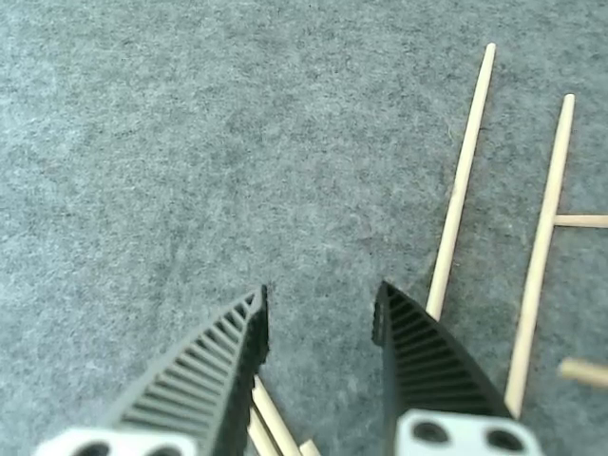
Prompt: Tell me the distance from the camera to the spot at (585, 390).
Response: ~6.6 in

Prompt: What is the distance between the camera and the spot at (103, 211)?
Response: ~7.7 in

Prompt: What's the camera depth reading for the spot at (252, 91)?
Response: ~8.7 in

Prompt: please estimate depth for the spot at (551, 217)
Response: ~7.5 in

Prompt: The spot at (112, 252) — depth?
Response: ~7.4 in

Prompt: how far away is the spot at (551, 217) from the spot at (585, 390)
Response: ~2.9 in

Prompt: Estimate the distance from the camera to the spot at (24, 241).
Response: ~7.5 in

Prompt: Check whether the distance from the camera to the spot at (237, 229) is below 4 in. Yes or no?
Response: no

